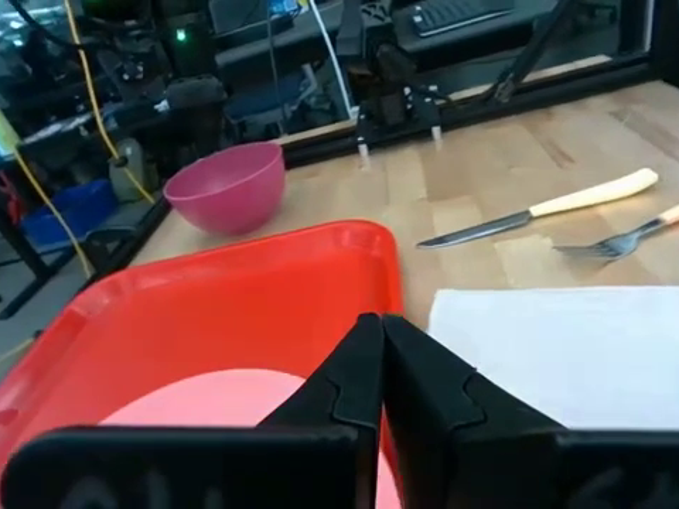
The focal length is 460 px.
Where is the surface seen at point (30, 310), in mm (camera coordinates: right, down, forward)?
(-1574, 285, 2309)

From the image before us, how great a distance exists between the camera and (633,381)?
253 mm

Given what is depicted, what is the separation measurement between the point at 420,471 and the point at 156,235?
62.1 centimetres

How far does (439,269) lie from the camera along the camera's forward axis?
0.397 meters

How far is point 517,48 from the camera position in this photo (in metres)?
0.874

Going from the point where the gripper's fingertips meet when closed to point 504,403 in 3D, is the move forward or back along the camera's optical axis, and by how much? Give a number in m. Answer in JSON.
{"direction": "back", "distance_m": 0.045}

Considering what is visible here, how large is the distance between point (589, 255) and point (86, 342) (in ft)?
1.504

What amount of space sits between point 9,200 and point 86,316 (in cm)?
328.4

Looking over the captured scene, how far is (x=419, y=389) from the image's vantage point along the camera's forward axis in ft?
0.237

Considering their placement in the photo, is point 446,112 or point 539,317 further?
point 446,112

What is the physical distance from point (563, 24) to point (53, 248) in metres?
3.041

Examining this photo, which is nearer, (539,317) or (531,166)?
(539,317)

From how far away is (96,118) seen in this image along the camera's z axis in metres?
1.751

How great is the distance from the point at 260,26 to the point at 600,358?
98.3 centimetres

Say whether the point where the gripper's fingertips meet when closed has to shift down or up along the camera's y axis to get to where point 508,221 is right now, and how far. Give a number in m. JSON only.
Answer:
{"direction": "up", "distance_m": 0.051}

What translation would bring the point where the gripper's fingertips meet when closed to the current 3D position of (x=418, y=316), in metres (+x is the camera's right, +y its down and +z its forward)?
(0.051, 0.028, 0.246)

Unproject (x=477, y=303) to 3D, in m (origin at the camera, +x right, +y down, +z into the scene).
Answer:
(0.102, 0.036, 0.339)

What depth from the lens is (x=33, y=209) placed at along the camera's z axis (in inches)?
116.75

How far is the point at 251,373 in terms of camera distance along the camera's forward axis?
317mm

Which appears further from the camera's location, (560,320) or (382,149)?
(382,149)

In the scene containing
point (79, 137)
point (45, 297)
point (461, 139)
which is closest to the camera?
point (461, 139)

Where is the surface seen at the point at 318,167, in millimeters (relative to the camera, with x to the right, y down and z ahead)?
(-30, -128, 677)

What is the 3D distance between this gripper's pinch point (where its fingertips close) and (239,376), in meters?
0.233

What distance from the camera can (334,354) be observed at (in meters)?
0.081

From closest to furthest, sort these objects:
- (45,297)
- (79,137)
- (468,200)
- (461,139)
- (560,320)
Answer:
(560,320)
(468,200)
(461,139)
(79,137)
(45,297)

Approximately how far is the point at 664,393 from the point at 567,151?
33.5 centimetres

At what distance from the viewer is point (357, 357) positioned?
80mm
